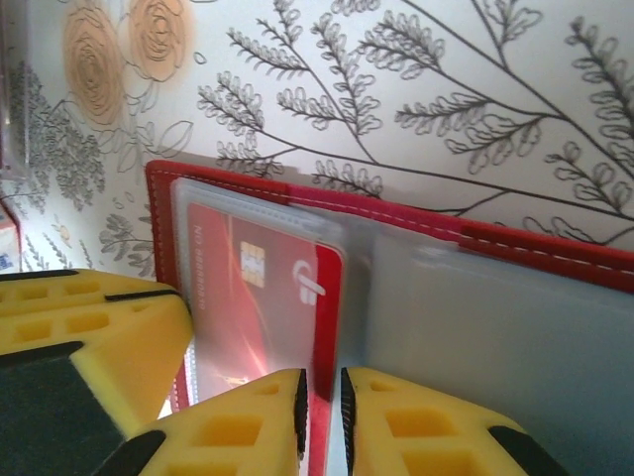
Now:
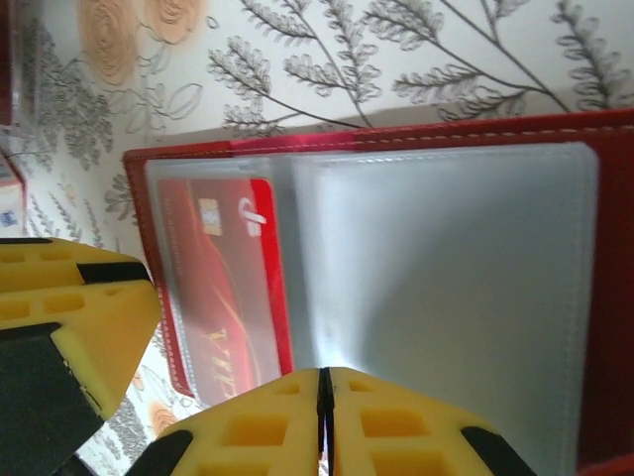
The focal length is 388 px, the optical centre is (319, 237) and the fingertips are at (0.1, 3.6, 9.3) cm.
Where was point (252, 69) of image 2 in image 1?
[243, 105]
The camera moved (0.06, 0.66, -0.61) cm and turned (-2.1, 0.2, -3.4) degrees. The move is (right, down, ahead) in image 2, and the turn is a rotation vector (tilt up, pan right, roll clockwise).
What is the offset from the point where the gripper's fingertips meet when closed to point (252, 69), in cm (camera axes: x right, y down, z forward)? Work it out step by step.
Same point in image 1: (243, 105)
Lens distortion: small, but the parallax is too slight for a reliable depth
Depth ≈ 10.5 cm
Right of the camera = (x - centre x) × depth / focal length = (252 - 319) × 10.5 / 388 = -1.8 cm
Down from the camera = (y - centre y) × depth / focal length = (69 - 237) × 10.5 / 388 = -4.5 cm
Offset = (right, down, depth) - fingertips = (-1.8, -4.5, 10.5) - (0.1, 3.6, 9.3) = (-1.9, -8.1, 1.2) cm
Would the fingertips close on that exact spot? no
